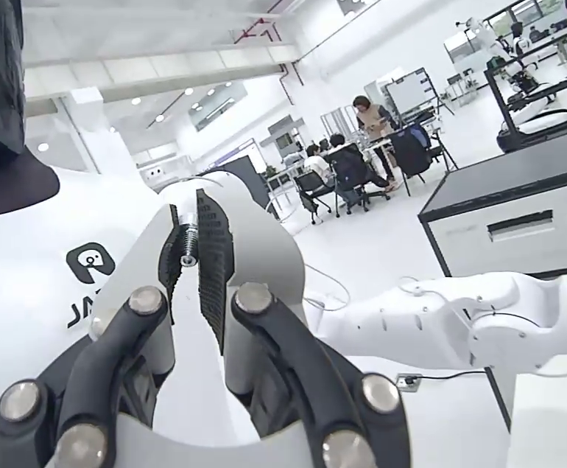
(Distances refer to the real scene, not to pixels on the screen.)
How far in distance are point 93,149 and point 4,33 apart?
420.6 cm

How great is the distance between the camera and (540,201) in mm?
715

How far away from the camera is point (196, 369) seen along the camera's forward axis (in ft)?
1.052

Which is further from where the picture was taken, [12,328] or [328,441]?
[12,328]

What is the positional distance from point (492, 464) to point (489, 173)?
82.2cm

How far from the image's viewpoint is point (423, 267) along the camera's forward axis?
2525 millimetres

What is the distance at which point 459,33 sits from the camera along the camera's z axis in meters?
4.804

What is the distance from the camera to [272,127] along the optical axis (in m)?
6.022

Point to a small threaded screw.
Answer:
[187,245]

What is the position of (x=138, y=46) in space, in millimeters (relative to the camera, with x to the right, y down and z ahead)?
(-2063, -2649, 4583)

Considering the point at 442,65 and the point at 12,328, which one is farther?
the point at 442,65

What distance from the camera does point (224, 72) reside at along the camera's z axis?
213.24 inches

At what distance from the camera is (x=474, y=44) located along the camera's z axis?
4.717m

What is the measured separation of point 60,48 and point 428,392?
4.707 meters

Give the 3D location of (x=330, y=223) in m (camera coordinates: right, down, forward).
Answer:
(0.513, -0.115, 4.376)

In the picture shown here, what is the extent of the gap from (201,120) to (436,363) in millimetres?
6198

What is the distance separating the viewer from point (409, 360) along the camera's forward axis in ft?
1.579

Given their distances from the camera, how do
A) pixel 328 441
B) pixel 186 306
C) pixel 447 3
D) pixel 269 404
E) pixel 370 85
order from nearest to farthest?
pixel 328 441, pixel 269 404, pixel 186 306, pixel 447 3, pixel 370 85
